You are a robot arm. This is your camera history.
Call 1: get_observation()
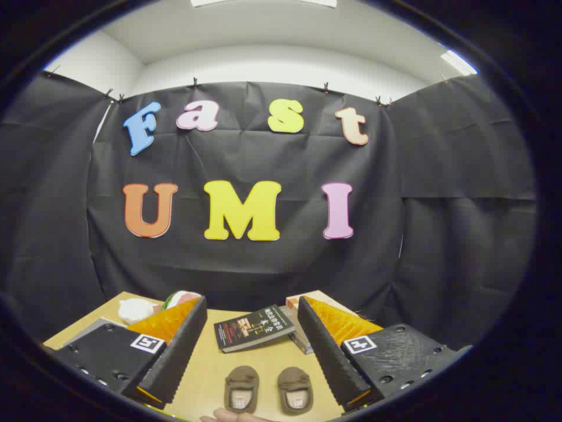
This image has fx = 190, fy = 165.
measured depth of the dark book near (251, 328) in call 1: 50.3 centimetres.
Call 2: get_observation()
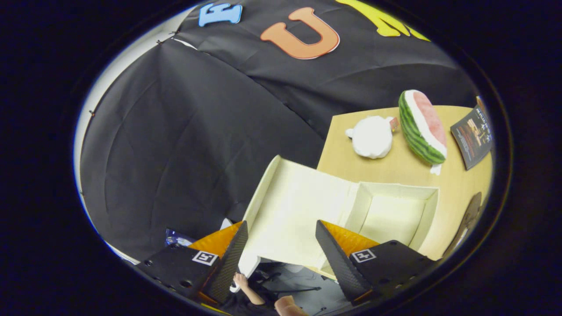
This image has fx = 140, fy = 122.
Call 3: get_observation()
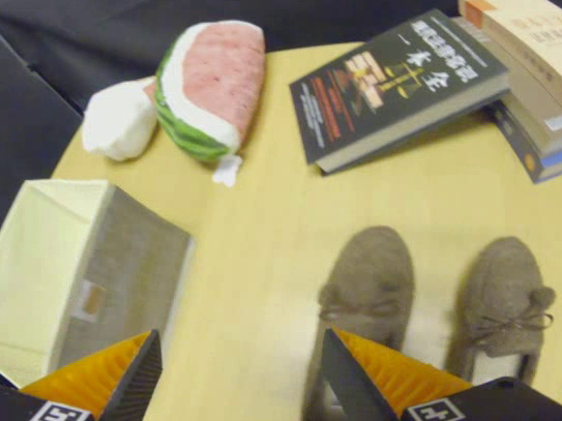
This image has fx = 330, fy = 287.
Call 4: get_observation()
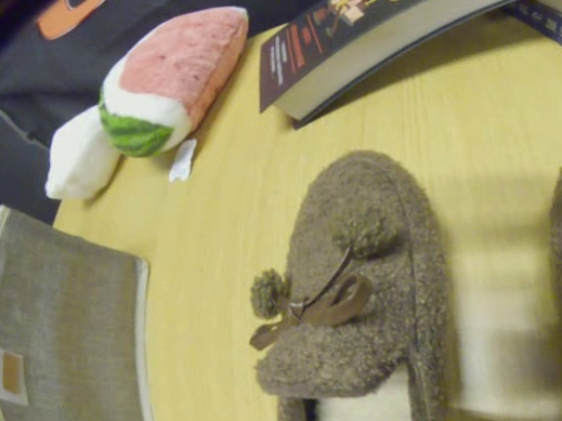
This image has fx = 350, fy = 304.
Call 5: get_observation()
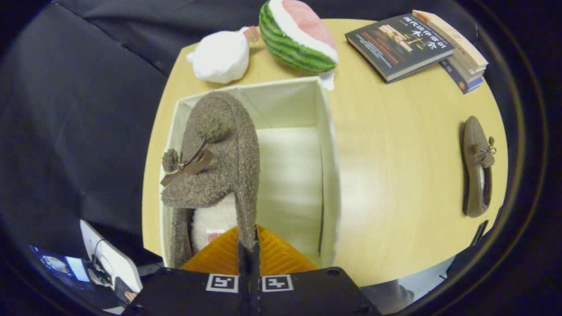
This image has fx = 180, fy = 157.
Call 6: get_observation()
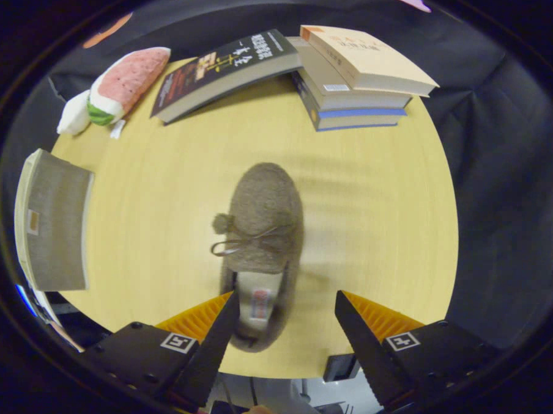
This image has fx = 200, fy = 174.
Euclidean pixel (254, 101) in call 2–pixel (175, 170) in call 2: 66.2 centimetres.
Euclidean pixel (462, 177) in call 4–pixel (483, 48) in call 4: 17.6 centimetres.
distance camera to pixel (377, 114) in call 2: 52.1 centimetres.
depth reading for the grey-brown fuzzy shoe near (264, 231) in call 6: 18.0 centimetres.
